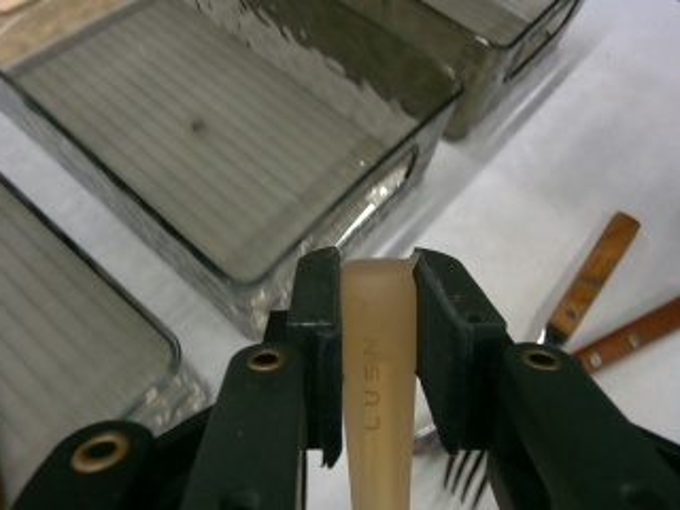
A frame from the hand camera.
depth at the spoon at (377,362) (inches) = 3.6
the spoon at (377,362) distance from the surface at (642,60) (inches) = 15.6
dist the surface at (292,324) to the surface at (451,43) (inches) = 9.0
